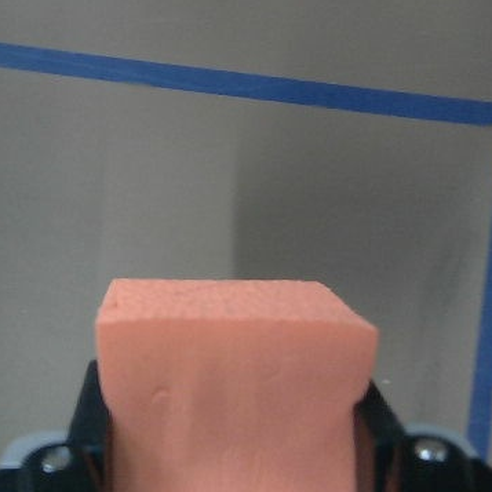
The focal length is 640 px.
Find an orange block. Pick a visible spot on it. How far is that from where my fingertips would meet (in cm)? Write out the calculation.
Where the fingertips would meet: pixel (222, 394), depth ≈ 16.0 cm
Orange block: pixel (234, 381), depth ≈ 12.4 cm
Forward = object depth - fingertip depth = 12.4 - 16.0 = -3.6 cm
Right of the fingertips ≈ 0.0 cm
Down from the fingertips ≈ -1.6 cm
Distance = √(forward² + right² + down²) = √((-3.6)² + 0.0² + (-1.6)²) = 3.9 cm
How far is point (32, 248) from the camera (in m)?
0.263
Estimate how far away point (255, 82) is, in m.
0.261
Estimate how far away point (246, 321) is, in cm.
12.5
